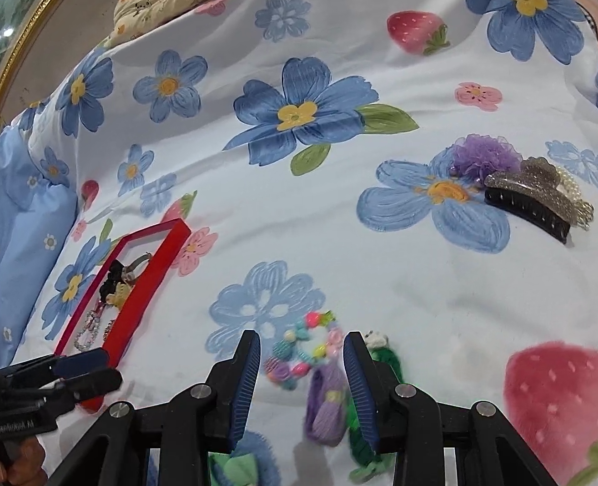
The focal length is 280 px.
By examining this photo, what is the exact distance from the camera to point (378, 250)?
0.730 feet

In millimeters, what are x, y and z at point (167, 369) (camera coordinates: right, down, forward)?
(-125, 117, 224)

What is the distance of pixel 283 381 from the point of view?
0.589 feet

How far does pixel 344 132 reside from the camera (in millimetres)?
378

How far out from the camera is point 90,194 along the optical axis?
0.675 metres

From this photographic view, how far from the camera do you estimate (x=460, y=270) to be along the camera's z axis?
17.8 cm

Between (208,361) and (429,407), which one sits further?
(208,361)

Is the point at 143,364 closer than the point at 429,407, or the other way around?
the point at 429,407

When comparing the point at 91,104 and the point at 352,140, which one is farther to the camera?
the point at 91,104

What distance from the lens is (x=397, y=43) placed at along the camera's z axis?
0.391 metres

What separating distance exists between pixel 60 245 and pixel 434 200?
94.0 cm

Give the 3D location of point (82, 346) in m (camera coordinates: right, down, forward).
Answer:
(-0.341, 0.154, 0.320)

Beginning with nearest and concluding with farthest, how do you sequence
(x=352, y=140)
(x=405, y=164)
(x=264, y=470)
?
(x=264, y=470) < (x=405, y=164) < (x=352, y=140)

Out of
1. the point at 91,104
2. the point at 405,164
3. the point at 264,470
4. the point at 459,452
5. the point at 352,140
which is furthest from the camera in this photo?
the point at 91,104

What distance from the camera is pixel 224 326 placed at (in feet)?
0.780

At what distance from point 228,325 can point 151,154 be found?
1.721 feet

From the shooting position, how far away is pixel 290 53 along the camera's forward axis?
1.470 feet

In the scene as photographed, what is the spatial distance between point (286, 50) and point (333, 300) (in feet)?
1.577

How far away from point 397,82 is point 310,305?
0.403m

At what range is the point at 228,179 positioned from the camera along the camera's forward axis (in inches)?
16.44

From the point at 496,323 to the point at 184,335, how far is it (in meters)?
0.266

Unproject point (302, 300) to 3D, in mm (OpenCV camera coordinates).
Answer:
(3, 46, 224)

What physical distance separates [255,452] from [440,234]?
0.679 ft
